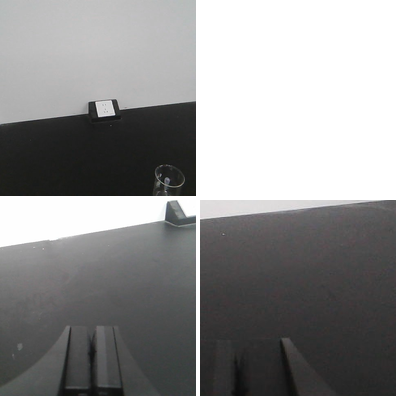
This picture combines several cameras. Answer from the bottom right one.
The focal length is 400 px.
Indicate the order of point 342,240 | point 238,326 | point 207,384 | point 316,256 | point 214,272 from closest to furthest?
point 207,384
point 238,326
point 214,272
point 316,256
point 342,240

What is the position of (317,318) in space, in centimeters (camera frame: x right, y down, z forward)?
(2.3, 2.5, 49.7)

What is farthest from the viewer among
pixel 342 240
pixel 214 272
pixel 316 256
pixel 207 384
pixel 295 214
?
pixel 295 214

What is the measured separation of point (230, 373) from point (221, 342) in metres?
0.016

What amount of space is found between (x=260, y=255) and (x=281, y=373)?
1.853 ft

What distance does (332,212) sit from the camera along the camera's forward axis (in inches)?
36.95

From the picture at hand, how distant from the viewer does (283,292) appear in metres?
0.552

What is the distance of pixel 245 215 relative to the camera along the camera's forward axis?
2.892 feet

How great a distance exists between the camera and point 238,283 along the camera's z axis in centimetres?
56.0

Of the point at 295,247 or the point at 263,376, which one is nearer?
the point at 263,376

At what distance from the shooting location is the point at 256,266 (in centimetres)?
61.9

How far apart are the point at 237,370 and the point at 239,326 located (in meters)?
0.360

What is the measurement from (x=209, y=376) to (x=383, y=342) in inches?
14.95

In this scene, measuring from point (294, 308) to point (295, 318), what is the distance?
0.080ft

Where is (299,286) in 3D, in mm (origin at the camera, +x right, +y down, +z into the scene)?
(2, -17, 572)

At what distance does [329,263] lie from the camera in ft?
2.152

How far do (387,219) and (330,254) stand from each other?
26.5cm

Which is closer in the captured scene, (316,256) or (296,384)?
(296,384)

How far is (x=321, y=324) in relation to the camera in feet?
1.583

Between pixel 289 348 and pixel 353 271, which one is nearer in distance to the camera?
pixel 289 348

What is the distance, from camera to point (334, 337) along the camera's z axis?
46.2 centimetres

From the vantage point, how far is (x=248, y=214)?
0.929 meters

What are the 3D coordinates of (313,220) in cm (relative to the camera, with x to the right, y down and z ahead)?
(3.5, -16.7, 86.7)
